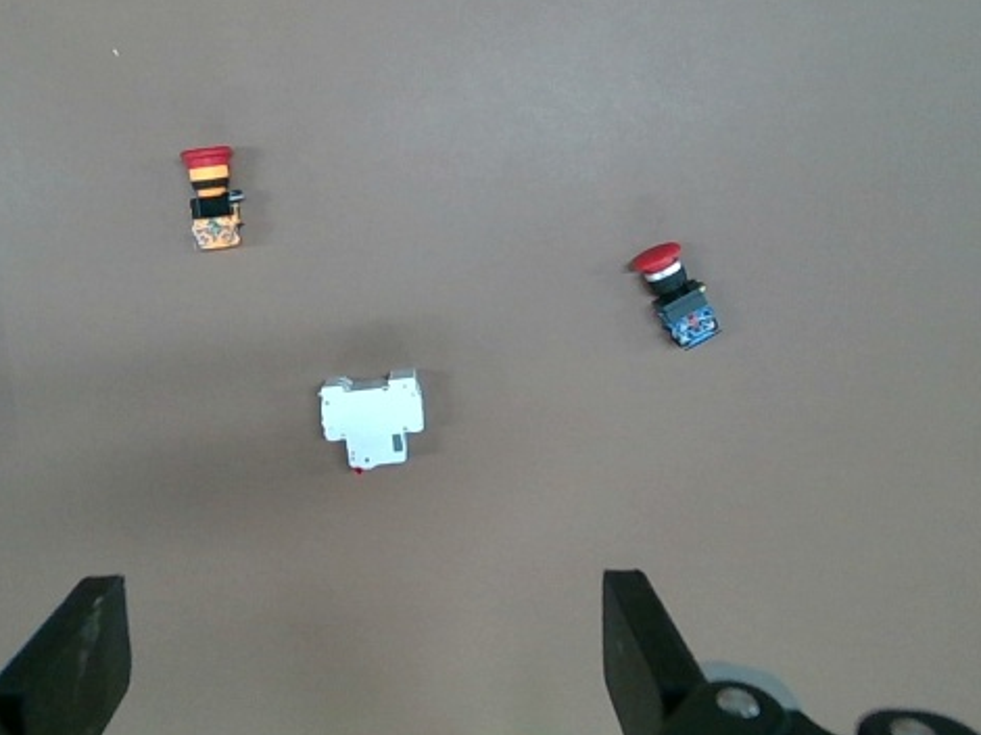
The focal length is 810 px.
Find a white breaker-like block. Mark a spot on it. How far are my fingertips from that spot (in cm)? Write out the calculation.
Where the fingertips would meet: pixel (364, 587), depth ≈ 16.4 cm
White breaker-like block: pixel (376, 420), depth ≈ 62.6 cm
Ahead = object depth − fingertip depth = 62.6 − 16.4 = 46.2 cm
Right of the fingertips ≈ -2.1 cm
Down from the fingertips ≈ 3.9 cm
Total distance = √(ahead² + right² + down²) = √(46.2² + (-2.1)² + 3.9²) = 46.4 cm
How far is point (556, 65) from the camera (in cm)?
62.4
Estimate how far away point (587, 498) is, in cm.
66.4
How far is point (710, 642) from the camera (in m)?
0.68
